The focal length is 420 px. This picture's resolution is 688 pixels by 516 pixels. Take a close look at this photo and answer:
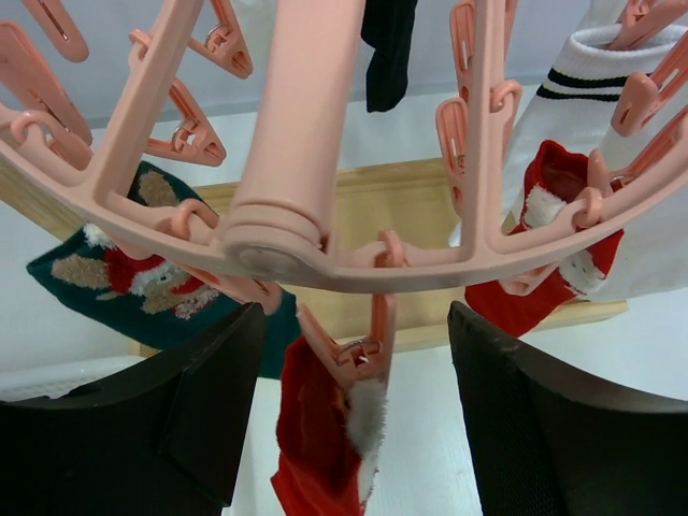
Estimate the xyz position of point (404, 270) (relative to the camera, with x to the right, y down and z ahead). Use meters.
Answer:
(0.014, 0.003, 0.110)

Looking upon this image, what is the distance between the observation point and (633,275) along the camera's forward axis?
0.393 m

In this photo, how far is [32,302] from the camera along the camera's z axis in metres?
0.528

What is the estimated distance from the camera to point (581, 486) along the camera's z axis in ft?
0.208

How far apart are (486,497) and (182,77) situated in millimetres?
660

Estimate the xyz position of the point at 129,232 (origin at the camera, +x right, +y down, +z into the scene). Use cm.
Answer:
(-6.2, -0.7, 11.8)

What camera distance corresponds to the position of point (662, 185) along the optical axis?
0.419ft

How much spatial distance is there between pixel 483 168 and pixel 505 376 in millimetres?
60

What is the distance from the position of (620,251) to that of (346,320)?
302mm

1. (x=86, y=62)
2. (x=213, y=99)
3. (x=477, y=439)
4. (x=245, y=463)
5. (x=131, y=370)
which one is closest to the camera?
(x=131, y=370)

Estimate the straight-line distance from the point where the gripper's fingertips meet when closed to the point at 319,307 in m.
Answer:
0.381

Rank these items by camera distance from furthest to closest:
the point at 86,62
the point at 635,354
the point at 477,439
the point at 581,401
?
1. the point at 86,62
2. the point at 635,354
3. the point at 477,439
4. the point at 581,401

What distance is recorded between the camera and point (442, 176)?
57.6 cm

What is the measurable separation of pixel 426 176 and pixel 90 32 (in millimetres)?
468

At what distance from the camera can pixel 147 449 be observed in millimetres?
69

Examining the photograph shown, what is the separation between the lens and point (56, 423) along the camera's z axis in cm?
4.9

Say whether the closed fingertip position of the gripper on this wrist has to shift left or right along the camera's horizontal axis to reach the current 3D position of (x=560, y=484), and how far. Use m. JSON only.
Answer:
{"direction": "right", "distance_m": 0.033}

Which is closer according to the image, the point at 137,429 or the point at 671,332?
the point at 137,429

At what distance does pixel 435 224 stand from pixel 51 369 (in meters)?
0.465

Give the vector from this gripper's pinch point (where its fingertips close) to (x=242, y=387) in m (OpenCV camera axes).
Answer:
(-0.032, 0.018, -0.028)

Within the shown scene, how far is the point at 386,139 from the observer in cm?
63.2

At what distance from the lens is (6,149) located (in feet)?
0.386

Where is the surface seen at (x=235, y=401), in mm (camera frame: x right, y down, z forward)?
(-31, 40, 116)

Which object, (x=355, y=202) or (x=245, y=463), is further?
(x=355, y=202)

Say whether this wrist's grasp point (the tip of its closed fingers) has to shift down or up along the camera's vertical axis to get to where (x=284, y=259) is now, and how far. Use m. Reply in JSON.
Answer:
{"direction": "up", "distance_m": 0.019}

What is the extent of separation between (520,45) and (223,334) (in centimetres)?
69.9

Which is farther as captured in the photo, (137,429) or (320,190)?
(320,190)
